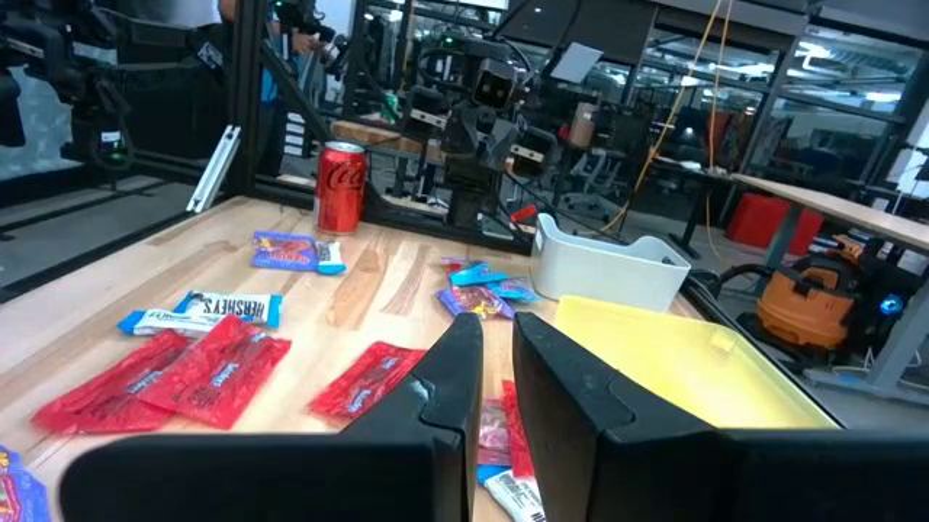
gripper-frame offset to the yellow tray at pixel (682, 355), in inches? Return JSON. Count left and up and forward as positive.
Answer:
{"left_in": -8.2, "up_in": -7.9, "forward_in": 12.4}
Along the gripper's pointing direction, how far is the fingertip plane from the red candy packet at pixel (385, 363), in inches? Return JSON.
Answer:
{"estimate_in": 9.6}
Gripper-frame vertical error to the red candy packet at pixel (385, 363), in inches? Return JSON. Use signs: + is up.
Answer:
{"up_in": -6.5}
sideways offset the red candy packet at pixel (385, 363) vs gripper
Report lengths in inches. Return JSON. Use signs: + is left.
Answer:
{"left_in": 3.0}
